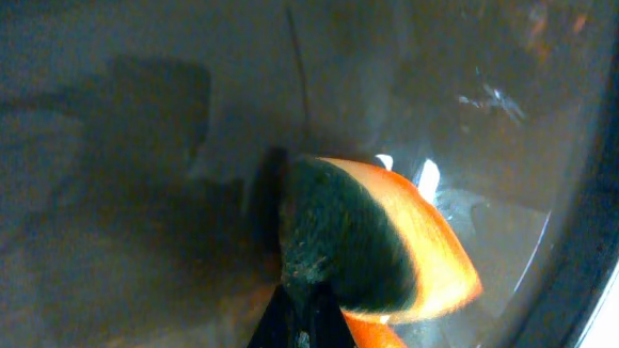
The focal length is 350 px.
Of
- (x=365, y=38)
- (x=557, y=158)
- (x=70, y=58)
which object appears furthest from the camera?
(x=557, y=158)

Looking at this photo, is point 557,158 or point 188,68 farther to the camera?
point 557,158

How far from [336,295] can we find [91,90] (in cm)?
7.8

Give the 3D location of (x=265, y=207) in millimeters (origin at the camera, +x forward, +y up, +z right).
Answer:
(101, -10, -13)

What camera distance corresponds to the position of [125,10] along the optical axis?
0.079 metres

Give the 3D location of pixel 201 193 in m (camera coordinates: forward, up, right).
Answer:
(0.093, -0.005, -0.029)

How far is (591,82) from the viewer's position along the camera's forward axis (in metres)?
0.153

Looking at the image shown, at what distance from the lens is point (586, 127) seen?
0.516ft

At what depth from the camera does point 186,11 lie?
0.275ft

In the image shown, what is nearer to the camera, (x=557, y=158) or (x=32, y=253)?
(x=32, y=253)

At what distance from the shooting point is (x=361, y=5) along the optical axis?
10.3 centimetres

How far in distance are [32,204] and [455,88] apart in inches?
5.07

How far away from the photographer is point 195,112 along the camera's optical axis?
0.089 meters

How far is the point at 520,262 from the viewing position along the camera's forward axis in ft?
0.511

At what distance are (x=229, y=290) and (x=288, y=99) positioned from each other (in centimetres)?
5.8

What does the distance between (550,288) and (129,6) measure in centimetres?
20.0

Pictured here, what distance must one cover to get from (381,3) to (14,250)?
116mm

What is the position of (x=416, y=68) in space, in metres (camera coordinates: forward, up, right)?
(0.115, 0.035, 0.035)

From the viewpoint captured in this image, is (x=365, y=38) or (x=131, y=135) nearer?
(x=131, y=135)

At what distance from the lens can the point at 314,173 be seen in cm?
9.6

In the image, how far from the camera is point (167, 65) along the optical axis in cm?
8.4

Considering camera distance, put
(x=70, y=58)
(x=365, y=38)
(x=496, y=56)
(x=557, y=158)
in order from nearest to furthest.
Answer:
(x=70, y=58)
(x=365, y=38)
(x=496, y=56)
(x=557, y=158)
